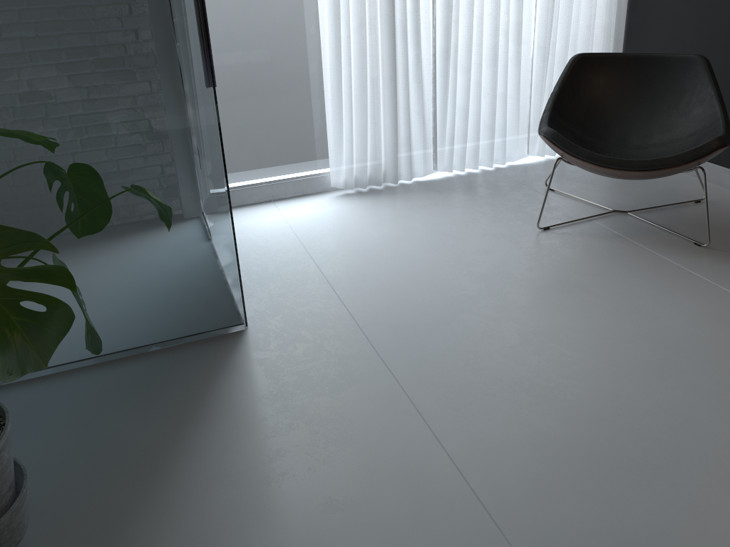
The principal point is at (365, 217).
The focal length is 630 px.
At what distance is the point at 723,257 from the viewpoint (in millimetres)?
2506

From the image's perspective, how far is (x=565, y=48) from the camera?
3.54m

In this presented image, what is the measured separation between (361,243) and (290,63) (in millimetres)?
1040

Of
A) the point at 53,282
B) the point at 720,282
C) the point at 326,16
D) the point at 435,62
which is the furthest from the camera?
the point at 435,62

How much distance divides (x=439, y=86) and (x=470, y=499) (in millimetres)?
2367

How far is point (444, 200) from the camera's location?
323 centimetres

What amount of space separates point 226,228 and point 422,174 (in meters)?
1.70

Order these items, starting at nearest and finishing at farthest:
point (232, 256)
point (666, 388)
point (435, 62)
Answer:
point (666, 388), point (232, 256), point (435, 62)

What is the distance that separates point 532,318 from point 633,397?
47cm

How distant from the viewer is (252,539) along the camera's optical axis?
54.5 inches

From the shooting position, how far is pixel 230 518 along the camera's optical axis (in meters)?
1.44

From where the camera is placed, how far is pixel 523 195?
3.24 meters

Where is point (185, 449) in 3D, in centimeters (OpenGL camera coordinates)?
(-47, -61, -165)

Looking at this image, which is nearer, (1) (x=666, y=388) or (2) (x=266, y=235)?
(1) (x=666, y=388)

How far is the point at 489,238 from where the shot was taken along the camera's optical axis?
277 cm

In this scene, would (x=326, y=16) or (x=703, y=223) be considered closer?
(x=703, y=223)

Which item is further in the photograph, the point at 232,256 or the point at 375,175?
the point at 375,175

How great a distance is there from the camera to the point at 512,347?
201 centimetres

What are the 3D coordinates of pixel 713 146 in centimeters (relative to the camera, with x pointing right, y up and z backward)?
(134, 27, -243)

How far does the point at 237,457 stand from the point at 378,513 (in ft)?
1.34

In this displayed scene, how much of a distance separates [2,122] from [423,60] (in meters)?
2.14

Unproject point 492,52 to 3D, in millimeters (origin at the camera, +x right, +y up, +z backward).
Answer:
(691, 892, -3402)

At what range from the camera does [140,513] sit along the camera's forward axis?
1.46 meters
